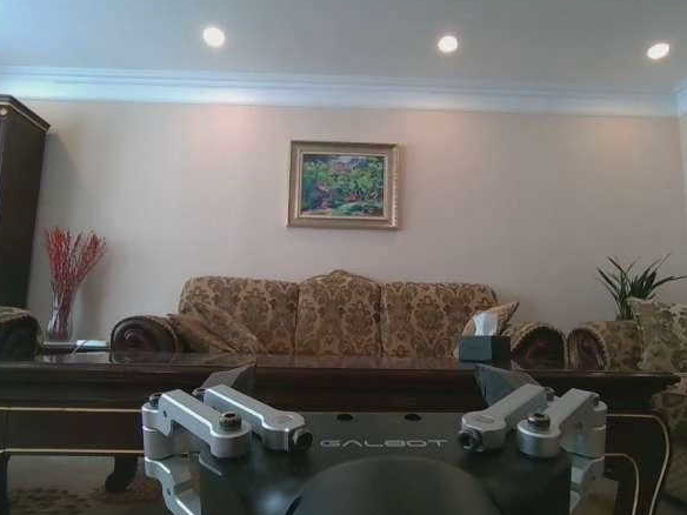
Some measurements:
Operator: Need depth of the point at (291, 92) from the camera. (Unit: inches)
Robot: Somewhere near 134.9in.
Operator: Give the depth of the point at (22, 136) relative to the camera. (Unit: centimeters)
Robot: Roughly 305.6cm from the viewpoint.
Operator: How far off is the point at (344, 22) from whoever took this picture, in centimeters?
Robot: The point at (344, 22) sits about 285.3cm away.
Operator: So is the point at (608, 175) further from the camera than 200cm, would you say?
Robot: Yes.
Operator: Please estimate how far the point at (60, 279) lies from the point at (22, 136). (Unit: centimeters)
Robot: approx 99.7cm
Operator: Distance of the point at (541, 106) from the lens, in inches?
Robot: About 136.5in from the camera.
